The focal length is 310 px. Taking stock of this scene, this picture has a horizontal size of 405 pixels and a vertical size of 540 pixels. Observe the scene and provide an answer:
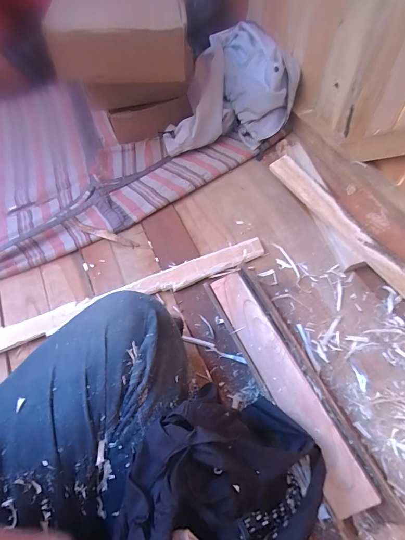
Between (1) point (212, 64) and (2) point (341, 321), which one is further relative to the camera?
(1) point (212, 64)

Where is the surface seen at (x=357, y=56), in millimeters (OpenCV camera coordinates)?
(352, -483, 709)

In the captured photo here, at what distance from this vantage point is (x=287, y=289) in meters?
0.62

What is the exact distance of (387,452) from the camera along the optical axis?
47.9cm

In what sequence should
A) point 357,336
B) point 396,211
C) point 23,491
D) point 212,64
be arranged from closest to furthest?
point 23,491 → point 357,336 → point 396,211 → point 212,64

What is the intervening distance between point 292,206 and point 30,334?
0.61m

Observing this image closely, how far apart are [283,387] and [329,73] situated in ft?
2.55

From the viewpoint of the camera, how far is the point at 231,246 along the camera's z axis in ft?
2.15

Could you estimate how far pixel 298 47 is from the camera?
33.76 inches

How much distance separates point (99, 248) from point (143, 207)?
0.457ft

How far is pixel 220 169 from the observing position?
0.79 m

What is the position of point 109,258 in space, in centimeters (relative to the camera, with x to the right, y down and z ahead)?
(-20.2, -2.4, 68.0)

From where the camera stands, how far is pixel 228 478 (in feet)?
1.09

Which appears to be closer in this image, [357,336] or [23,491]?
[23,491]

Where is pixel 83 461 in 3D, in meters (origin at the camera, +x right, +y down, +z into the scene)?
(-0.123, 0.197, 0.323)

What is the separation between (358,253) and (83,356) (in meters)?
0.52

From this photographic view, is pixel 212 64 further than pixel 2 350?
Yes

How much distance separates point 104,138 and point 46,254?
1.300ft

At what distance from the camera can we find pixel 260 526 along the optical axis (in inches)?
12.63

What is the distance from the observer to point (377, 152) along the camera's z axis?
67.9 centimetres

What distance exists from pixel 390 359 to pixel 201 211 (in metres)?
0.48

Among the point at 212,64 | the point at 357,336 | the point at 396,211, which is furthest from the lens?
the point at 212,64

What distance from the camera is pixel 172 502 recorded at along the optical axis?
288mm
